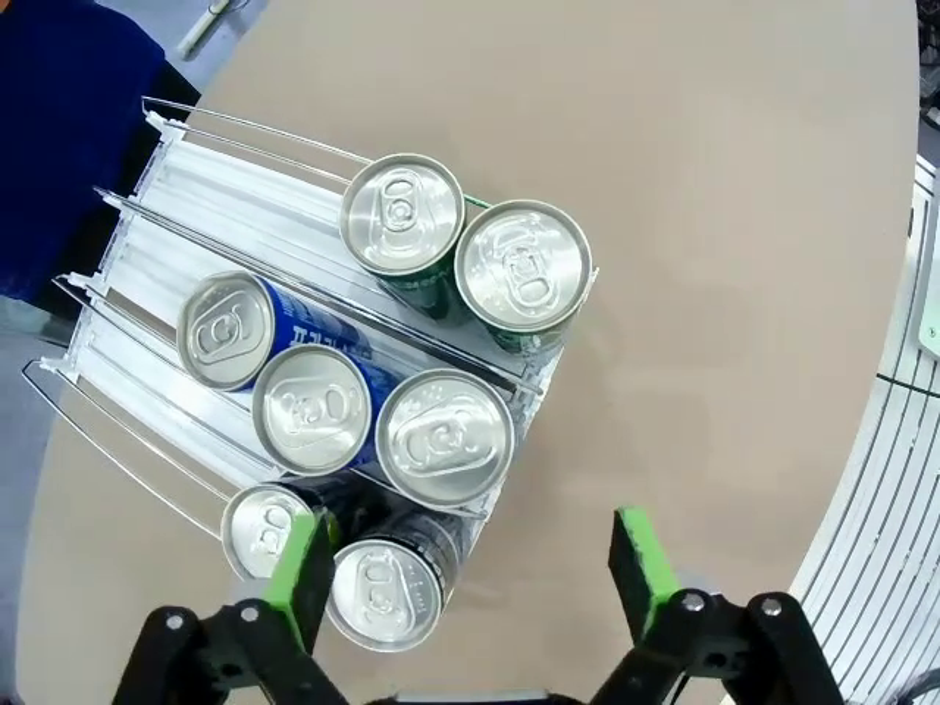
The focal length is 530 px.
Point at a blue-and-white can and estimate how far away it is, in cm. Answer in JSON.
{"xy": [317, 400], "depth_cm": 20.0}
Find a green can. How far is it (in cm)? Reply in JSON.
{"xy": [403, 212], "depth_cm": 20.5}
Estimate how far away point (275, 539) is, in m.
0.214
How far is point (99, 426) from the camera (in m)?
0.366
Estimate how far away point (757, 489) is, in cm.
31.2
